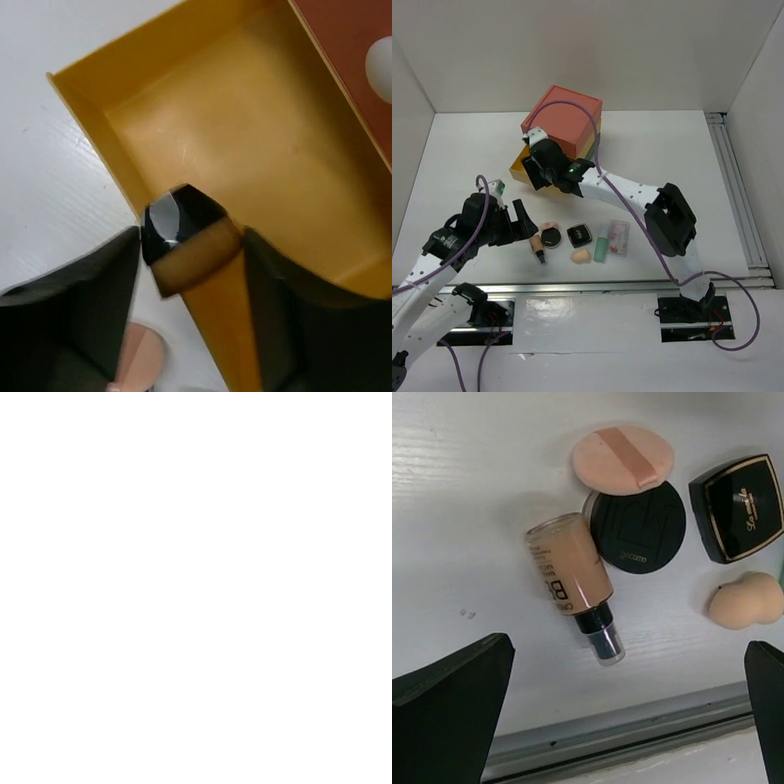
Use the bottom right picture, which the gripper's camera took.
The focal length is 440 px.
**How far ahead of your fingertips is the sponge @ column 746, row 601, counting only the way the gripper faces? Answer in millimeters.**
115 mm.

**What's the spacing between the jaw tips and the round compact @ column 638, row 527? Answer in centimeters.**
12.8 cm.

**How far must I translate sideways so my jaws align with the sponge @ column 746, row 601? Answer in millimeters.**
Right by 79 mm.

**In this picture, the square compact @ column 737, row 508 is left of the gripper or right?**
Right.

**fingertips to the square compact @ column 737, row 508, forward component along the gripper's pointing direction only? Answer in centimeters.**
16.1 cm.

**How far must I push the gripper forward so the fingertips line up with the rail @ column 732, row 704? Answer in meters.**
0.083 m.

